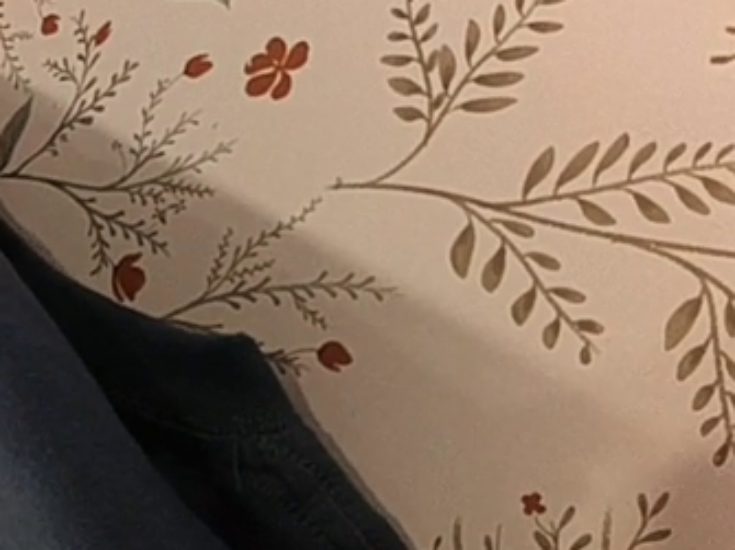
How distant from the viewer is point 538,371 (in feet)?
0.422

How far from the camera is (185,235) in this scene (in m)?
0.167

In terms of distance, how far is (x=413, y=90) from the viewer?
151 millimetres

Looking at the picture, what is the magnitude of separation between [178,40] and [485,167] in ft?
0.300

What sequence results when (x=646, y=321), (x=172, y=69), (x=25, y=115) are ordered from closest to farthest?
(x=646, y=321), (x=172, y=69), (x=25, y=115)

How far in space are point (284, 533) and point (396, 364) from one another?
0.038m

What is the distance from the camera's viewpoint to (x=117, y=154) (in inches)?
7.17

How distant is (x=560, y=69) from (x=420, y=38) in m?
0.032

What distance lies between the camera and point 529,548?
122mm

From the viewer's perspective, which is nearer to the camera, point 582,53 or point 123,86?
point 582,53

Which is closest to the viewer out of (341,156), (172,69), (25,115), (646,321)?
(646,321)

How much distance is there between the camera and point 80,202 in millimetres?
185

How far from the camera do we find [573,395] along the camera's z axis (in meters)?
0.125

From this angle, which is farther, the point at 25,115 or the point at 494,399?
the point at 25,115

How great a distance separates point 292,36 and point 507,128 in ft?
0.191

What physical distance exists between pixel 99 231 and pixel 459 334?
0.097 metres

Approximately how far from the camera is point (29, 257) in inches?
7.28

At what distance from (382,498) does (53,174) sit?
0.414 ft

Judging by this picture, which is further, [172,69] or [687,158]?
[172,69]

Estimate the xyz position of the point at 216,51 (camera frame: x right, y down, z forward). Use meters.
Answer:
(-0.037, -0.055, 0.177)

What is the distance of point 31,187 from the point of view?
19.4 centimetres

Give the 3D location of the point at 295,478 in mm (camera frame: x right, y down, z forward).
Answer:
(-13, 38, 134)

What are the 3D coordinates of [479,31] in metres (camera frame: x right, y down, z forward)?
(0.024, -0.050, 0.148)
